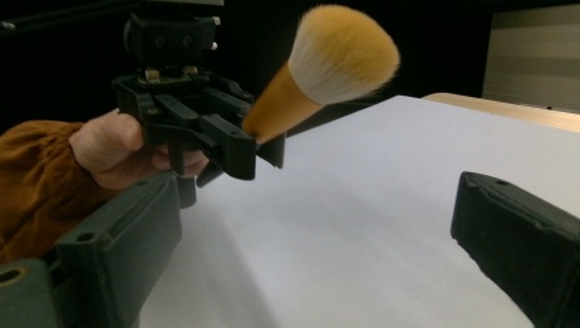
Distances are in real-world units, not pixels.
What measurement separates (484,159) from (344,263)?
0.704 feet

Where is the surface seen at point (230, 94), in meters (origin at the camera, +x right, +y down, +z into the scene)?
(-0.042, -0.049, 0.214)

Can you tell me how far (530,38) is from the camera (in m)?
1.265

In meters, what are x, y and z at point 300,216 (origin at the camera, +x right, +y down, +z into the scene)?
(0.012, 0.058, 0.322)

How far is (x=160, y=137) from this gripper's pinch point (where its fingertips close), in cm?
10.0

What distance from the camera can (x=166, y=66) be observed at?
0.209 metres

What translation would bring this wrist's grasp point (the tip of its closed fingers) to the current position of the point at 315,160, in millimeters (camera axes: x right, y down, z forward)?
(29, -11, 319)

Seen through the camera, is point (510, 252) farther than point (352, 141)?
No

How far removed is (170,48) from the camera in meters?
0.204

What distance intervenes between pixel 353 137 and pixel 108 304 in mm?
439

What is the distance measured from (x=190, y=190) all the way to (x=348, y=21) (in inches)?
8.96

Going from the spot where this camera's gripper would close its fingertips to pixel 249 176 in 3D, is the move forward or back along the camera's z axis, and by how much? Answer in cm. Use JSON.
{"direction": "forward", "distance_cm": 3.7}

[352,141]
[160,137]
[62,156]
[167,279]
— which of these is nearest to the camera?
[160,137]

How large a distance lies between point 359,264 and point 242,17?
3.739 feet

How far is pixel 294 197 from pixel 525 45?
1490 mm

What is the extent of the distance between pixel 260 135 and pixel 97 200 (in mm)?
194

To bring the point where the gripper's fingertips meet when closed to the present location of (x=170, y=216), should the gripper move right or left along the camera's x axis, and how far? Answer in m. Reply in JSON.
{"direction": "left", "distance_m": 0.043}

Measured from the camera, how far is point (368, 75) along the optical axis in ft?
0.298

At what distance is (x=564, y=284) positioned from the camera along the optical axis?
2.33 inches

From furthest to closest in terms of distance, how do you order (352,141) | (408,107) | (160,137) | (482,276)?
(408,107)
(352,141)
(482,276)
(160,137)

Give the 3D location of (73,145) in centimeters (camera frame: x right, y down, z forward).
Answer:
(-17.6, -1.5, 24.1)

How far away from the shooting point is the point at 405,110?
522 mm

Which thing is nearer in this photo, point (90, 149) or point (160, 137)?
point (160, 137)

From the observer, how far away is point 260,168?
1.469ft

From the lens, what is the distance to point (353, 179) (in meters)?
0.364

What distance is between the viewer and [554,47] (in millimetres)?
1204
